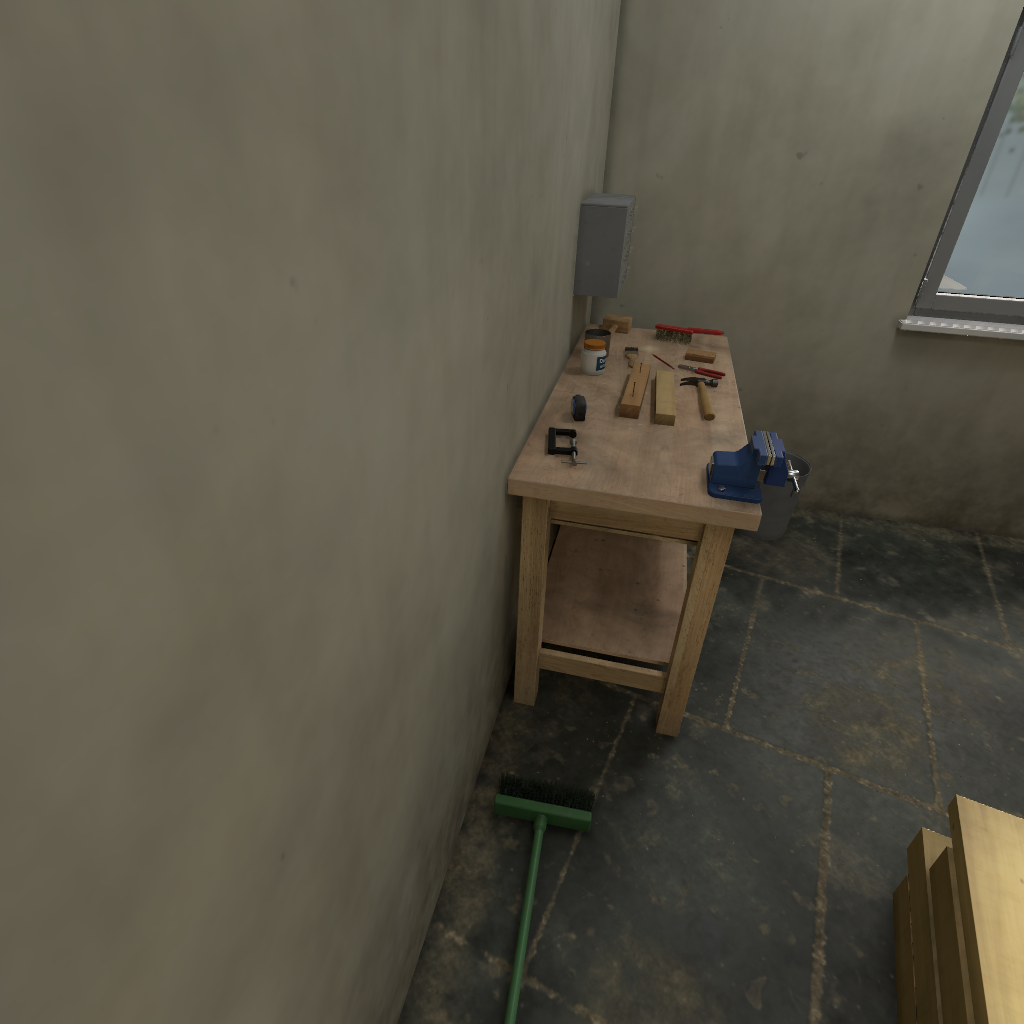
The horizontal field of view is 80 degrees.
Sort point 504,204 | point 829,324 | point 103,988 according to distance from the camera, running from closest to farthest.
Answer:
point 103,988 → point 504,204 → point 829,324

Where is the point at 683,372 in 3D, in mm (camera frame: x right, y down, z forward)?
(636, -518, 2244)

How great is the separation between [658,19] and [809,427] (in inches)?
71.45

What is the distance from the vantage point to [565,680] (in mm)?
2121

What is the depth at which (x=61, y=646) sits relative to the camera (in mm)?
358

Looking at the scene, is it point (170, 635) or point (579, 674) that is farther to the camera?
point (579, 674)

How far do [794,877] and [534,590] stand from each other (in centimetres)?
100.7

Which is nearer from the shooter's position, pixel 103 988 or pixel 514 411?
pixel 103 988

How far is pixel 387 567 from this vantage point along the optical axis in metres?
0.845

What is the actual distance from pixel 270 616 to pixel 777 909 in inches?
62.13

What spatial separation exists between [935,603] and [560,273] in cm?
207.8

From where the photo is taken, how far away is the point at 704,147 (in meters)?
2.444

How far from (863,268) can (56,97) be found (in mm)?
2914

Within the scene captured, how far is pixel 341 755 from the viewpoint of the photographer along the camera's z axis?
2.586ft

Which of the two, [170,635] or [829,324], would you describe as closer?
[170,635]

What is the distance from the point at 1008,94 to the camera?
2.197m

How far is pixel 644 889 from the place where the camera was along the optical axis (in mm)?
1546

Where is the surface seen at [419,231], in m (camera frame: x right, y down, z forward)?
(-0.119, -0.360, 0.776)

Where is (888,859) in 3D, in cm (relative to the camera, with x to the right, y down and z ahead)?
(101.4, 93.5, 162.8)

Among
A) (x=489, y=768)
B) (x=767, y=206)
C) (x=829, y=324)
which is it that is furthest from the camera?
(x=829, y=324)

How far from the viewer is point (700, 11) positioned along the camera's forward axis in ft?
7.321

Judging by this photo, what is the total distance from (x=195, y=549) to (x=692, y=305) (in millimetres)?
2719

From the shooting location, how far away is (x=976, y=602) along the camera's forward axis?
2.544m
